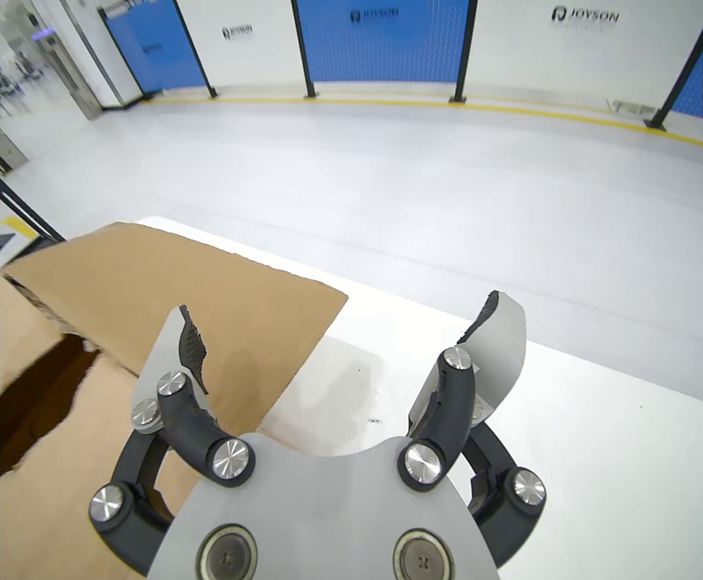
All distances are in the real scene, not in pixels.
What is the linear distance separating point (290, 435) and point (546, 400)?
0.839 feet

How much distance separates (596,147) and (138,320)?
2507 millimetres

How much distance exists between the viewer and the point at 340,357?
0.301 meters

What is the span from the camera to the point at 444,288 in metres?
1.100

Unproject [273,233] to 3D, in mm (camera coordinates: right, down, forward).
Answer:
(-360, -264, 1469)

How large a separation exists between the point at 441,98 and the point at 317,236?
6.356 ft

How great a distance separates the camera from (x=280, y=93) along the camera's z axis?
2.819 m

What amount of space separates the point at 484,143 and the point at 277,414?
6.898 ft

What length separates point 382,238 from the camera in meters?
1.324

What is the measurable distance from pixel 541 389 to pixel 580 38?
269.7 centimetres

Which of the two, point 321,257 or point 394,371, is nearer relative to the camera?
point 394,371

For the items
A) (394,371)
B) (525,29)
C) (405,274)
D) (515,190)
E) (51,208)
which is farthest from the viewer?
(51,208)

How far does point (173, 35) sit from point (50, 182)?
208.4cm

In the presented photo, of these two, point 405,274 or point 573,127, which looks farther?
point 573,127

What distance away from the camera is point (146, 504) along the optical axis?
6.4 centimetres

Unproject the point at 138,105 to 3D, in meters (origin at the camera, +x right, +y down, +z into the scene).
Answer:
(-2.695, -2.396, 3.409)

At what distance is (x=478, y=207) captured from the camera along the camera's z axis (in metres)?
1.365

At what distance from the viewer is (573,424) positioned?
227 mm

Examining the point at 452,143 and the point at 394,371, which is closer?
the point at 394,371

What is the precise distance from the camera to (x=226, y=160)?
2.052 meters

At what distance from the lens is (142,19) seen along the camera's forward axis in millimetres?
2695

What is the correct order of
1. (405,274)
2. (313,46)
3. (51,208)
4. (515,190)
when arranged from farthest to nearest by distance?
(313,46) → (51,208) → (515,190) → (405,274)

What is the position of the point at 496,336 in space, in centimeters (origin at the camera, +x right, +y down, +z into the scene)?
(5.2, 1.8, 8.4)
